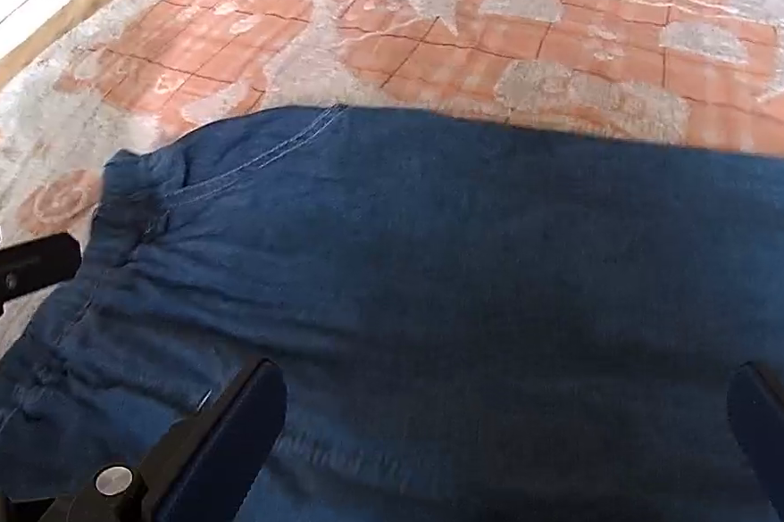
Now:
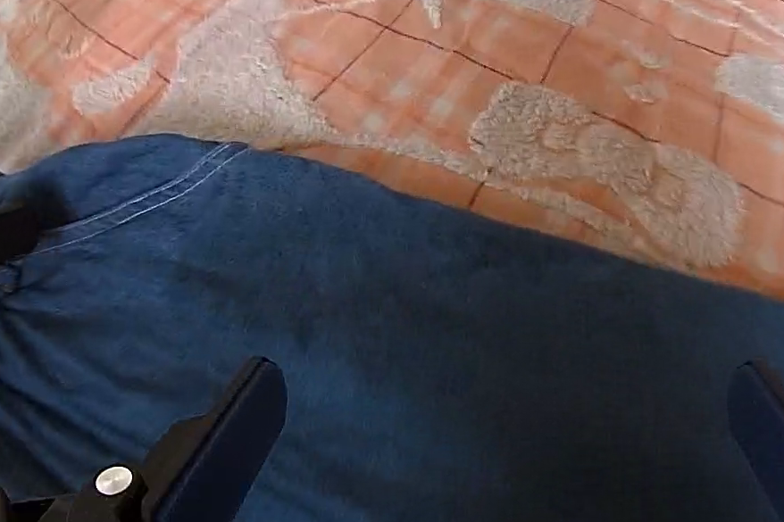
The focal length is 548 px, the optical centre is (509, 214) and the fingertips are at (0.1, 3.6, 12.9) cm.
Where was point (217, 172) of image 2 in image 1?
[333, 121]
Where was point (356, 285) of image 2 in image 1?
[437, 177]
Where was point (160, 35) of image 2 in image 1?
[245, 66]
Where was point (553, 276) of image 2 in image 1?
[565, 155]
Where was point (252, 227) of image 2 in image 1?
[364, 147]
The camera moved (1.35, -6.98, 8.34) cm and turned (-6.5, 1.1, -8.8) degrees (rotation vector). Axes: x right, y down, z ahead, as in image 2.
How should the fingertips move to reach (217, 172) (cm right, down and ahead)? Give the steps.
Same point in image 1: (333, 121)
Lens distortion: significant, but it mostly cancels in the depth
With the camera's turn undone = (333, 121) rotated by (6.5, -1.1, 8.8) degrees = (338, 27)
Parallax in y = 27 − 172 = -145 px
Pixels from centre = 27 − 214 = -187 px
Depth = (focal length × move down − pixels from centre × move ahead) / parallax = (548 × (-6.98) − (-187) × 8.34) / (-145) = (-3825.04 − (-1559.58)) / (-145) = -2265.46 / (-145) = 15.6 cm
Right of the camera ≈ -9.2 cm
Down from the camera ≈ -1.3 cm
From the fingertips = (right, down, depth) − fingertips = (-9.2, -1.3, 15.6) − (0.1, 3.6, 12.9) = (-9.3, -4.9, 2.7) cm
Would closing now pinch that exact spot? no
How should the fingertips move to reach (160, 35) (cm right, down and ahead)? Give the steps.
Same point in image 1: (245, 66)
Lens distortion: too large to triangulate
Estimated depth ≈ 22.3 cm
Right of the camera ≈ -17.5 cm
Down from the camera ≈ -9.0 cm
From the fingertips = (right, down, depth) − fingertips = (-17.5, -9.0, 22.3) − (0.1, 3.6, 12.9) = (-17.6, -12.6, 9.4) cm
Would closing now pinch that exact spot? no
